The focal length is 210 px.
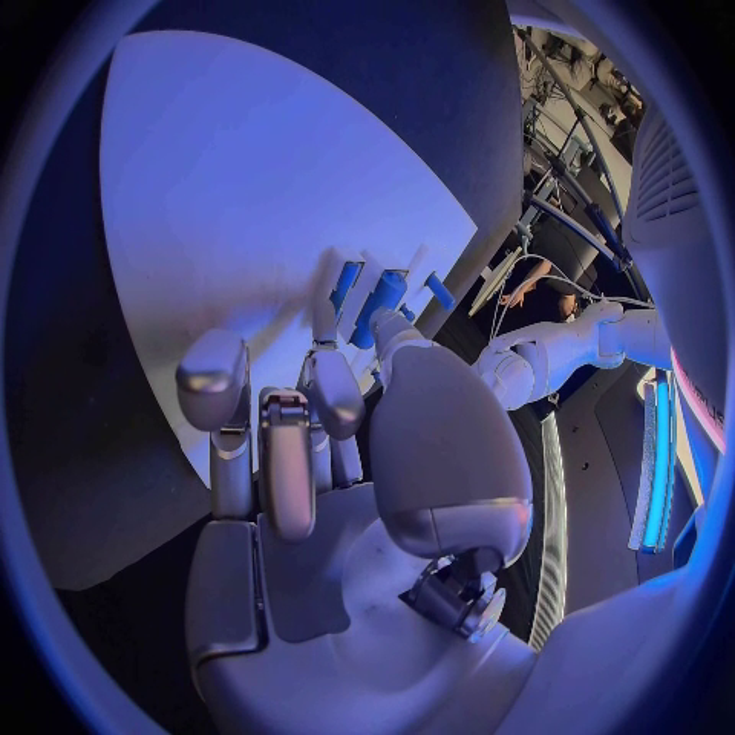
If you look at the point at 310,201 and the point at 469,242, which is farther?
the point at 469,242

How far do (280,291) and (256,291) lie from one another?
0.64 inches

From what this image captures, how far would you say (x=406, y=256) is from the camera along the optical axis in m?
0.187

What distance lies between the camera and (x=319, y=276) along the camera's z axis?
128mm

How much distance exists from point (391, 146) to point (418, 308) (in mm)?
241

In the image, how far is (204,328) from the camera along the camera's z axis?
8.9 centimetres

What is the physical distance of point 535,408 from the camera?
7.448ft

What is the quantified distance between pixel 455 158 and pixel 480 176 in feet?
0.252

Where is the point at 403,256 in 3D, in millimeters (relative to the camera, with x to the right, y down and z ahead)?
(39, -84, 184)

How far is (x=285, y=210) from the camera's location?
82 mm

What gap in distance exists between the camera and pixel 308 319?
150mm

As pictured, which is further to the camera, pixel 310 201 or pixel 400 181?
pixel 400 181

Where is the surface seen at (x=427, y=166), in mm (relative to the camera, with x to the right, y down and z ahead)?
(49, -118, 121)

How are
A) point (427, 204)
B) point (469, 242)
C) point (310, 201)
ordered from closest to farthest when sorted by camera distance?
point (310, 201), point (427, 204), point (469, 242)

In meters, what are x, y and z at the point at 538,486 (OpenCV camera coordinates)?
(1.833, 1.000, 1.543)

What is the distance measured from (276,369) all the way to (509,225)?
24.70 inches

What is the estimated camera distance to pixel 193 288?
0.235ft

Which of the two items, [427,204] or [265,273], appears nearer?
[265,273]

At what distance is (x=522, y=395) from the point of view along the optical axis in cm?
29.4

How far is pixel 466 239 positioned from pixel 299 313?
0.272 meters

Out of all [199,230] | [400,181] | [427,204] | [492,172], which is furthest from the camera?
[492,172]

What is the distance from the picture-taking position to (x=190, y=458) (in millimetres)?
138

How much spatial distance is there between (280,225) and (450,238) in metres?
0.223
